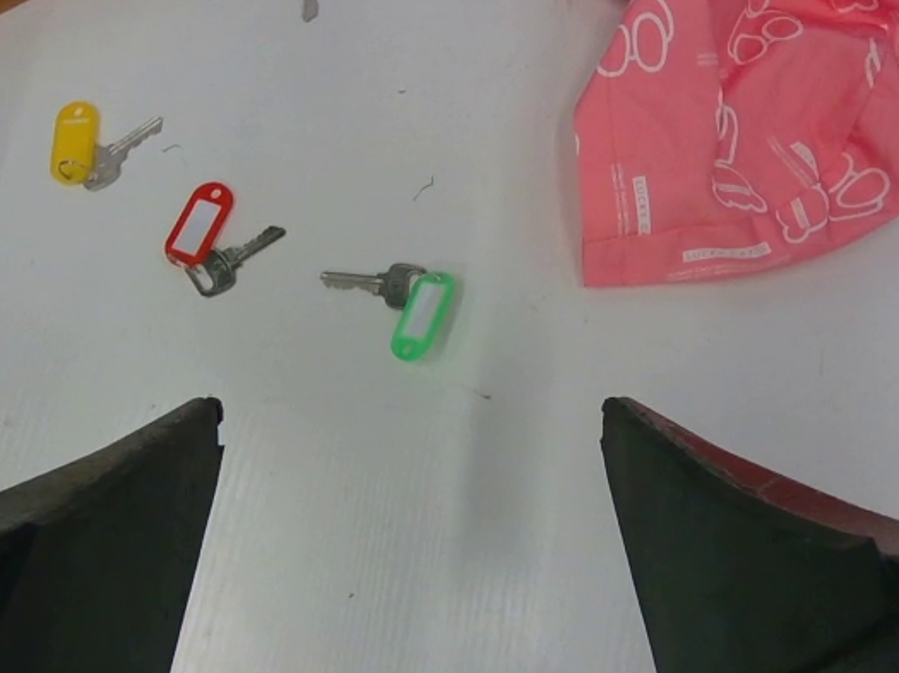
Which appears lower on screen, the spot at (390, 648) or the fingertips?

The spot at (390, 648).

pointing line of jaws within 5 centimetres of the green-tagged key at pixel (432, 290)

No.

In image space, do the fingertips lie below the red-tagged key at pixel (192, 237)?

Yes.

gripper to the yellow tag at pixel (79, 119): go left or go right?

Left.

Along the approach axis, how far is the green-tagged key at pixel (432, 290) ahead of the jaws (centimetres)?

13.7 centimetres.

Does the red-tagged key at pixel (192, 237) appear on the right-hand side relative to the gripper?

No.

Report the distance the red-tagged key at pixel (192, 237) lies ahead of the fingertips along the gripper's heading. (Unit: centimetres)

16.9 centimetres.

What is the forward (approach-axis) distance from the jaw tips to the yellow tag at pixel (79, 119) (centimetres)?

23.0 centimetres.

